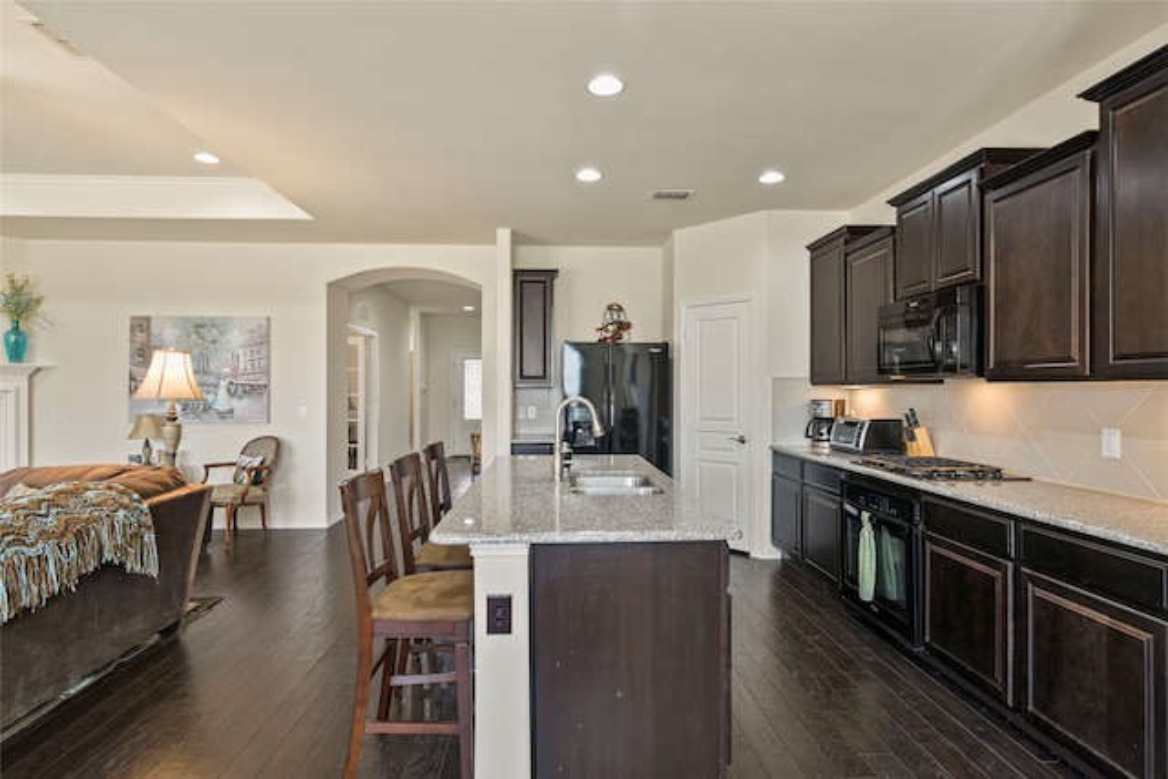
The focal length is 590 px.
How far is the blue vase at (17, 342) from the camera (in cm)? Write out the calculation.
Endpoints: (15, 319), (15, 363)
Physical span ≈ 38.9 cm
Span in the image = 363 − 319 = 44 px
Distance = focal length × physical span / span in the image = 590 × 38.9 / 44 = 521.6 cm
